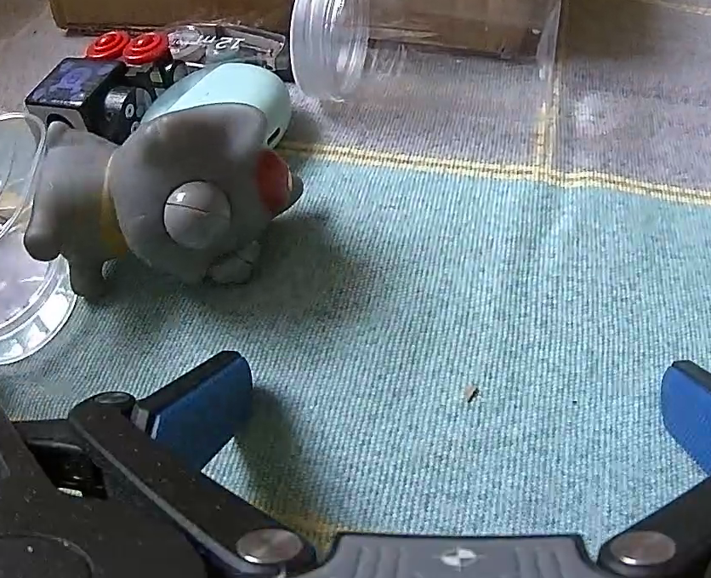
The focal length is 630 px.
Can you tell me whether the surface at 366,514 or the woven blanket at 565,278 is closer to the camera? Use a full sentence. For the surface at 366,514 versus the woven blanket at 565,278, closer to the camera is the surface at 366,514.
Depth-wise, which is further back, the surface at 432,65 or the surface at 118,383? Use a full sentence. Of the pair the surface at 432,65 and the surface at 118,383, the one farther out is the surface at 432,65.
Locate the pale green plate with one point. I can't see the pale green plate here.
